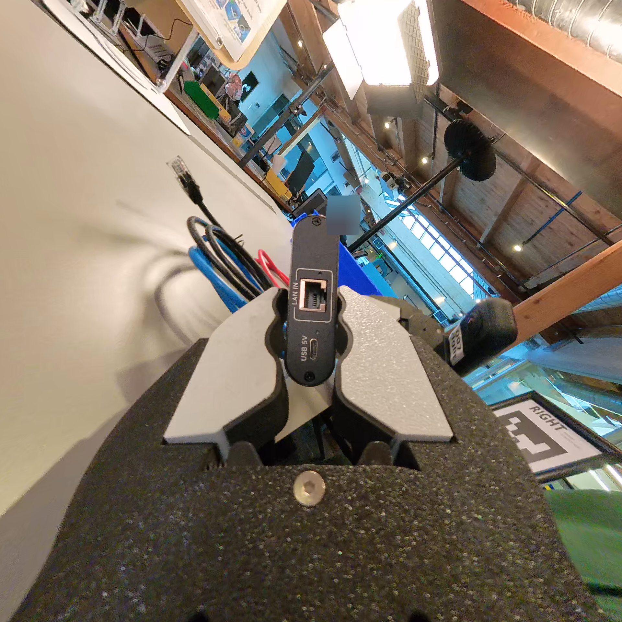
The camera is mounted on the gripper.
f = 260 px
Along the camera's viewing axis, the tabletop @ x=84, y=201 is 167 mm out.
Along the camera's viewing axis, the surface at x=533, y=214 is 3988 mm out.
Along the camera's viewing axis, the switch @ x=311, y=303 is 116 mm out.
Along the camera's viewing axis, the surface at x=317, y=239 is 119 mm out.
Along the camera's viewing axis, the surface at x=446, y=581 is 39 mm out.
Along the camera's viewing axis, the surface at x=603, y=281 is 1456 mm out.
